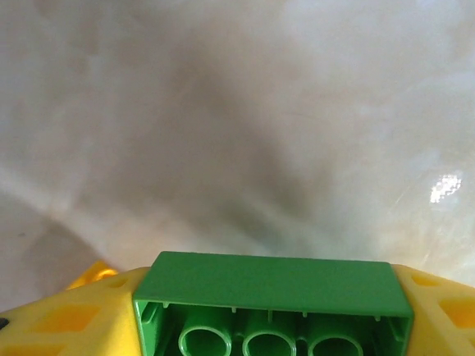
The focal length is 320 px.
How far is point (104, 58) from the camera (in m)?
0.097
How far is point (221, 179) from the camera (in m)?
0.102
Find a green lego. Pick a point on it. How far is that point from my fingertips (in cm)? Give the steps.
Where the fingertips would meet: at (264, 284), depth ≈ 9.3 cm
Green lego: at (203, 304), depth ≈ 7.1 cm
Forward = object depth − fingertip depth = 7.1 − 9.3 = -2.2 cm
Right of the fingertips ≈ -1.4 cm
Down from the fingertips ≈ -0.4 cm
Straight-line distance = √(forward² + right² + down²) = √((-2.2)² + (-1.4)² + (-0.4)²) = 2.6 cm
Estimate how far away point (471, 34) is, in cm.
8.1
